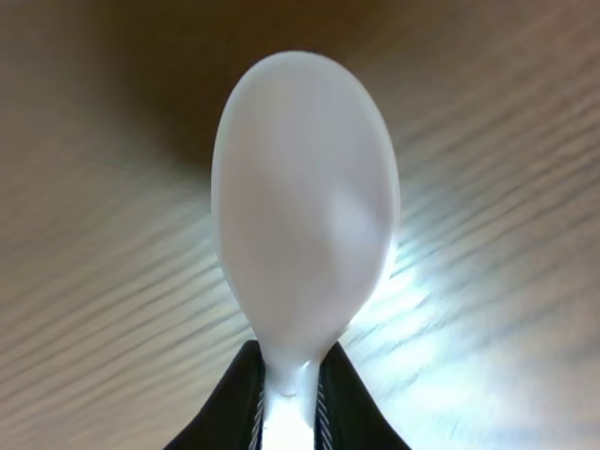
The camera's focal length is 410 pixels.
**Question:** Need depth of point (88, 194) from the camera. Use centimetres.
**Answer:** 9.9 centimetres.

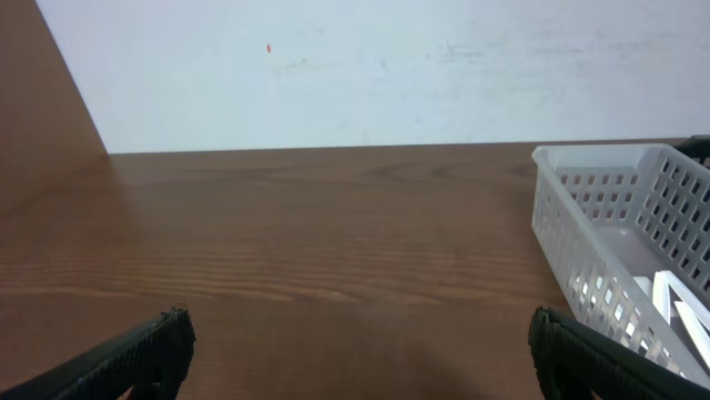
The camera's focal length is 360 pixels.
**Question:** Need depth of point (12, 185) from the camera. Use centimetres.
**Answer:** 50.7 centimetres.

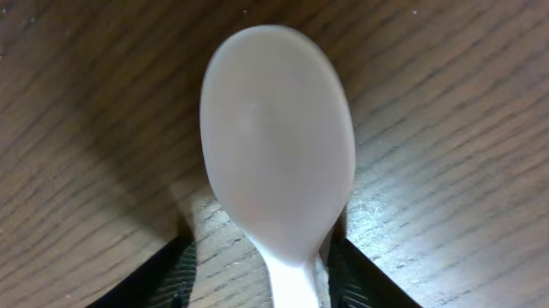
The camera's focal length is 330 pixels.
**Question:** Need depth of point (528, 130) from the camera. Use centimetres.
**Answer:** 7.8 centimetres.

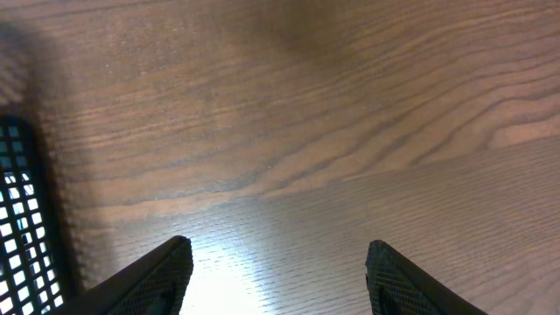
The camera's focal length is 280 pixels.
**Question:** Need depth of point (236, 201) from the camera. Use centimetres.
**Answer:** 26.5 centimetres.

